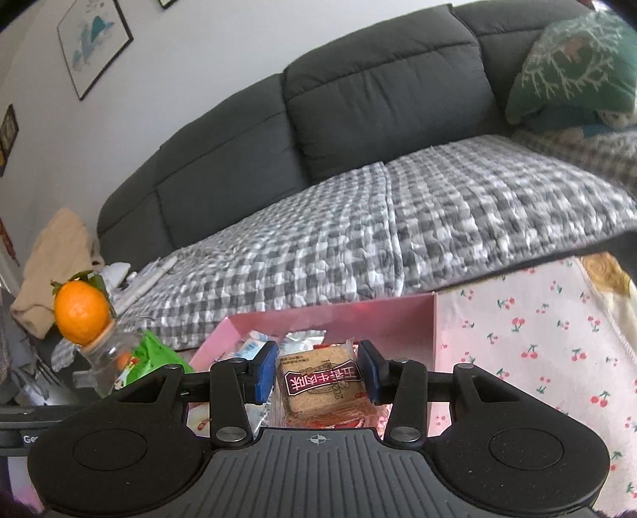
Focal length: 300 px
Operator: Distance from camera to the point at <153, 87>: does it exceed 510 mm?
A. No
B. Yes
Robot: B.
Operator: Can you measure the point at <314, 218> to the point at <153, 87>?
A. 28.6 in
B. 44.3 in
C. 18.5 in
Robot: B.
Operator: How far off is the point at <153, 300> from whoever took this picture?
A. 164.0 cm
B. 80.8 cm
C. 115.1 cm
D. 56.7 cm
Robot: D.
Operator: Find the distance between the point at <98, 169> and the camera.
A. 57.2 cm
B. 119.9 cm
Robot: B.
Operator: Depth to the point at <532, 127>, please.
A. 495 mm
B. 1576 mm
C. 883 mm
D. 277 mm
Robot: A.
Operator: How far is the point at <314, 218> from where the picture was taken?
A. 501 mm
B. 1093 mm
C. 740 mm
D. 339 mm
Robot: A.
